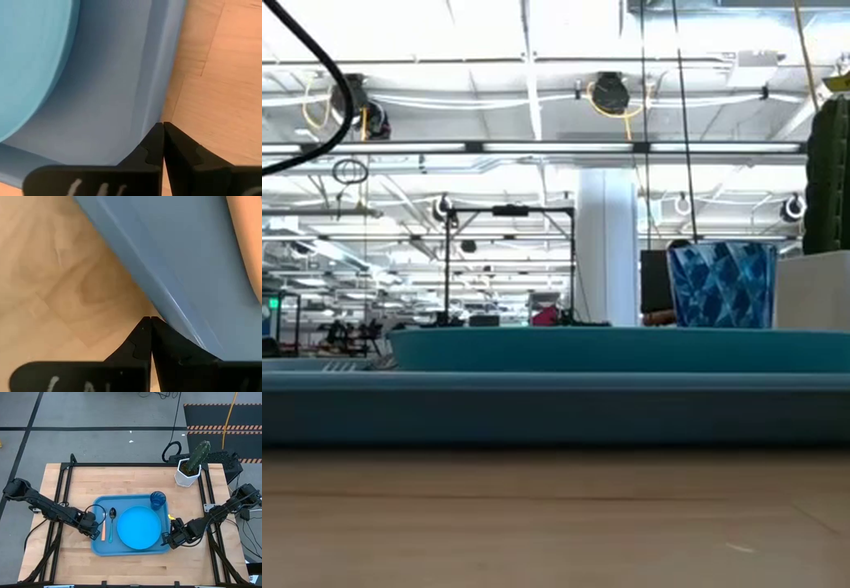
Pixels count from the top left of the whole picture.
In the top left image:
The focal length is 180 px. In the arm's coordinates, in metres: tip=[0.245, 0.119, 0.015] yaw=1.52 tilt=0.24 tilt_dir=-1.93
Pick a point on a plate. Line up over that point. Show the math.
Plate: at (13, 65)
Spot straight below the gripper: (165, 116)
Gap right in the picture ≈ -0.117 m
Gap up in the picture ≈ 0.035 m
Picture right, in the arm's axes = (cos(yaw), sin(yaw)) = (cos(1.52), sin(1.52)) = (0.051, 0.999)
Picture up, in the arm's axes = (-sin(yaw), cos(yaw)) = (-0.999, 0.051)
Move = gap right * picture right + gap up * picture up = -0.117 * (0.051, 0.999) + 0.035 * (-0.999, 0.051) = (-0.041, -0.115) m
Target = tip + move = (0.245, 0.119) + (-0.041, -0.115) = (0.204, 0.004) m
Distance to move = sqrt((-0.041)^2 + (-0.115)^2) = 0.122 m
Lined up before the move (within 0.02 m)? 0.122 >= 0.02, so no
